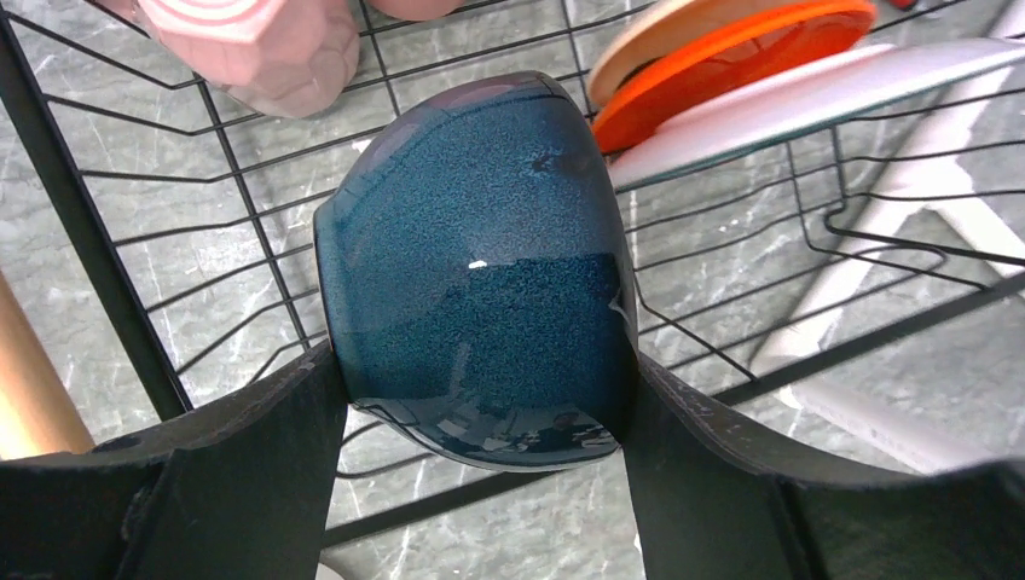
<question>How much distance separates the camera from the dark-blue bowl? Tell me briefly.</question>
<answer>Seen from the camera, the dark-blue bowl lies at a depth of 107 millimeters.</answer>
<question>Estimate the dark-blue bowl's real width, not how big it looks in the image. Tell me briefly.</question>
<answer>A grasp on the dark-blue bowl requires a jaw opening of about 69 millimeters.</answer>
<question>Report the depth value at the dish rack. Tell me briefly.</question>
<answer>The range from the camera to the dish rack is 385 millimeters.</answer>
